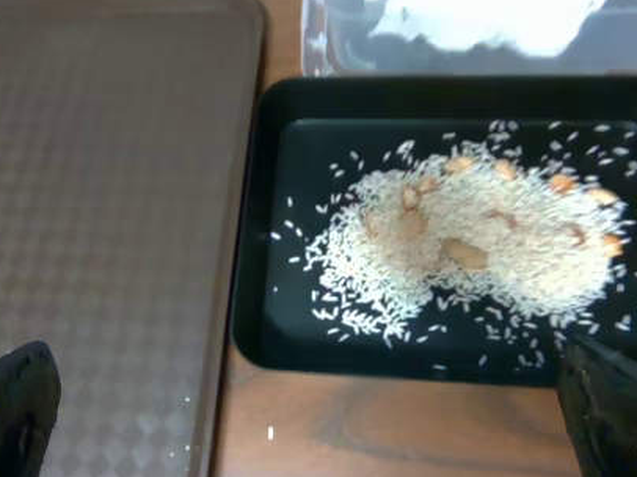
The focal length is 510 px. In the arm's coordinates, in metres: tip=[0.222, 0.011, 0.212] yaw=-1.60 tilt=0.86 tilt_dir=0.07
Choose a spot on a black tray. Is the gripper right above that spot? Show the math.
Black tray: pixel (328, 120)
Spot straight below the gripper: (345, 413)
Error right in the picture: about -0.006 m
Error up in the picture: about 0.195 m
Picture right, in the arm's axes = (cos(yaw), sin(yaw)) = (cos(-1.60), sin(-1.60)) = (-0.029, -1.000)
Picture up, in the arm's axes = (-sin(yaw), cos(yaw)) = (1.000, -0.029)
Move = error right * picture right + error up * picture up = -0.006 * (-0.029, -1.000) + 0.195 * (1.000, -0.029) = (0.195, 0.000) m
Target = tip + move = (0.222, 0.011) + (0.195, 0.000) = (0.417, 0.011) m
Length of the move = sqrt(0.195^2 + 0.000^2) = 0.195 m
Lined up (within 0.02 m)? 0.195 >= 0.02, so no
